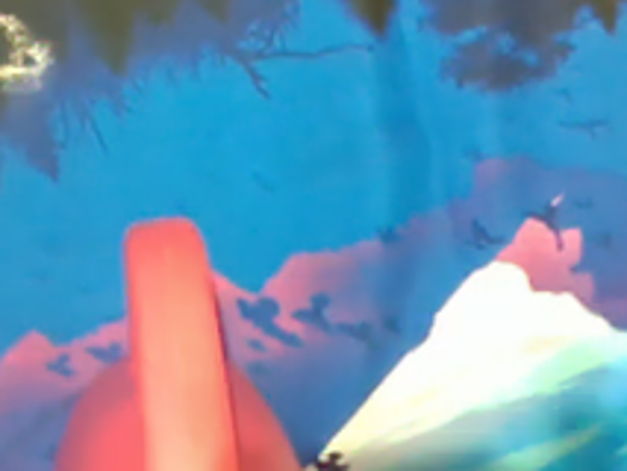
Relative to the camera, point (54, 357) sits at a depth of 0.533 metres.
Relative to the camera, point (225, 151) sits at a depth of 0.544 metres.
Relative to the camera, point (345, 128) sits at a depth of 0.552 metres.
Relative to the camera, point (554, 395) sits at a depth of 0.570 metres.
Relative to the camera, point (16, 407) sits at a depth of 0.530 metres.
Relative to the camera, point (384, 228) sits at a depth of 0.555 metres.
